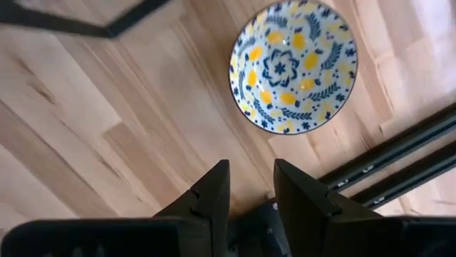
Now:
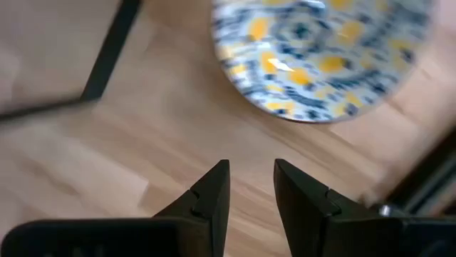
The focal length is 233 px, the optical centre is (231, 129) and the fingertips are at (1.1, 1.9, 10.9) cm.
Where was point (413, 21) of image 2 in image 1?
[338, 95]
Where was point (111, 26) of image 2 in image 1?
out of view
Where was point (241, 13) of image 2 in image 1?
[251, 39]
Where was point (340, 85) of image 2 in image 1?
[287, 114]
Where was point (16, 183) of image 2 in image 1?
out of view
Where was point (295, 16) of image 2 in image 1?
[280, 57]
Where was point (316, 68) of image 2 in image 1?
[278, 96]
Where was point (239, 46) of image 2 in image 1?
[241, 60]
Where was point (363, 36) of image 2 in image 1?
[311, 91]
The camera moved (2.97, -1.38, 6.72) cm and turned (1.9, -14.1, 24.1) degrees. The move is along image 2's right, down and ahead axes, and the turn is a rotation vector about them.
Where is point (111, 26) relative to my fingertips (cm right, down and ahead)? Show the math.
Same point in image 1: out of view, so can't triangulate
Estimated depth ≈ 18.7 cm
Right of the camera ≈ -9.8 cm
Down from the camera ≈ -8.4 cm
Offset = (right, down, depth) - fingertips = (-9.8, -8.4, 18.7) - (1.1, 1.9, 10.9) = (-10.9, -10.3, 7.8) cm
Is that point where the fingertips would close? no
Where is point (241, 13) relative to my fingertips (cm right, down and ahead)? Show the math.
Same point in image 1: (251, 39)
Lens distortion: small
Without the rotation = (251, 39) rotated by (-1.9, 14.1, -24.1) degrees = (270, 33)
Shift in x = 270 - 241 = 29 px
Pixels from centre = 270 - 231 = 39 px
Depth = (focal length * move right - pixels from centre * move ahead) / shift = (233 * 2.97 - 39 * 6.72) / 29 = (692.01 - 262.08) / 29 = 429.93 / 29 = 14.8 cm
Right of the camera = (x - centre x) * depth / focal length = (241 - 231) * 14.8 / 233 = 0.6 cm
Down from the camera = (y - centre y) * depth / focal length = (13 - 129) * 14.8 / 233 = -7.4 cm
Offset = (right, down, depth) - fingertips = (0.6, -7.4, 14.8) - (1.1, 1.9, 10.9) = (-0.5, -9.3, 3.9) cm
Is that point where the fingertips would close? no
